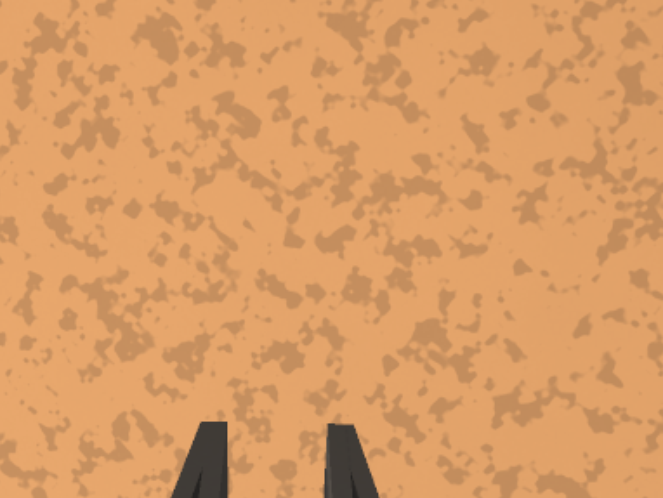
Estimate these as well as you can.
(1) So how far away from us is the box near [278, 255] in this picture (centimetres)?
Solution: Depth: 16 cm.
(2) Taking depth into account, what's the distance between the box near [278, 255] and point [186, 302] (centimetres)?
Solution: Just about 2 cm.
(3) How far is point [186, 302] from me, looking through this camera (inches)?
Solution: The depth is 6 in.
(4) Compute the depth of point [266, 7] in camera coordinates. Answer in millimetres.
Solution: Depth: 152 mm.
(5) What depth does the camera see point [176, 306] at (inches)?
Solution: About 6 in from the camera.
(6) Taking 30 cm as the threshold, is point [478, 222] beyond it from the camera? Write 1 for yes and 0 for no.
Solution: 0
